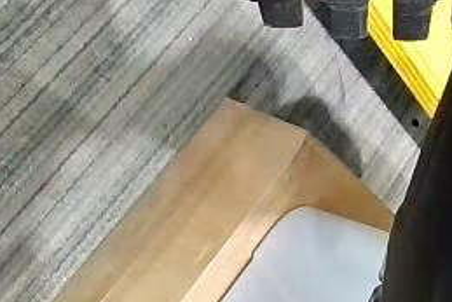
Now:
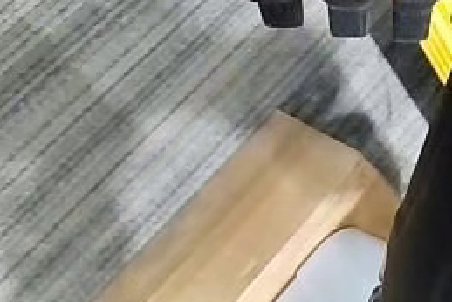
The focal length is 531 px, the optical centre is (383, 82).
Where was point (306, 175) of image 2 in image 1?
[258, 159]
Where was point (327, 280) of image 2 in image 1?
[281, 256]
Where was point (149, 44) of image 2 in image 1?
[83, 38]
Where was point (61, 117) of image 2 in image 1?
out of view
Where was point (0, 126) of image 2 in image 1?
out of view
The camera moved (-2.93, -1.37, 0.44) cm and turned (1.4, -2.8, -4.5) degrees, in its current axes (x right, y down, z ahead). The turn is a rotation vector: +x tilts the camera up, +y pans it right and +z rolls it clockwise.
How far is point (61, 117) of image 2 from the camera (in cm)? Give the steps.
In image 1: out of view, so can't triangulate
Estimated depth ≈ 51.1 cm
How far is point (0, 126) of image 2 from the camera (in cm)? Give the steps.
In image 1: out of view, so can't triangulate
Estimated depth ≈ 48.5 cm
